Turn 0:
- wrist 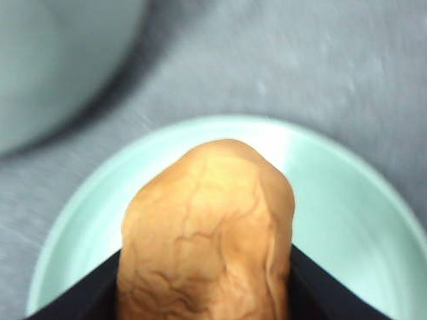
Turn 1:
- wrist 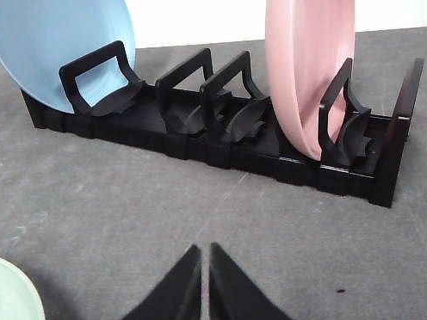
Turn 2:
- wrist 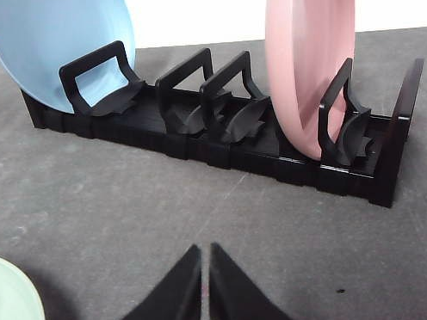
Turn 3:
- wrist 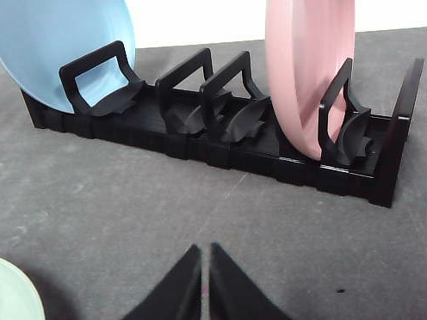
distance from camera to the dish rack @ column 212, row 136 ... 0.37 m
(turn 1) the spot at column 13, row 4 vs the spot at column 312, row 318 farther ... the spot at column 13, row 4
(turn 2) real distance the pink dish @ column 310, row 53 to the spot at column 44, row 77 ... 0.29 m
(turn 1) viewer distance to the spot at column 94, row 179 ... 0.37 m
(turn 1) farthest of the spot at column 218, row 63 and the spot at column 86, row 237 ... the spot at column 218, row 63
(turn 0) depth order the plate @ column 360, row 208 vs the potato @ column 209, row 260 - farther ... the plate
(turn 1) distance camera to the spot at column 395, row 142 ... 0.29 m
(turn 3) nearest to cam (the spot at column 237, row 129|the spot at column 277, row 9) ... the spot at column 277, row 9
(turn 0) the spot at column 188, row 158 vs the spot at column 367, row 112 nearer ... the spot at column 188, row 158
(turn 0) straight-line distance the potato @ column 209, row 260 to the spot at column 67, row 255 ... 0.15 m
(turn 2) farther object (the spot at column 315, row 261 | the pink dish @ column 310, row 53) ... the pink dish @ column 310, row 53
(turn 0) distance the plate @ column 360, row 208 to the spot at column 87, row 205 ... 0.15 m
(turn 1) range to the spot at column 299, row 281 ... 0.26 m
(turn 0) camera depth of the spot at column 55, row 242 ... 0.21 m
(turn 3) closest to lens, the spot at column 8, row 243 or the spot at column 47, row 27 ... the spot at column 8, row 243
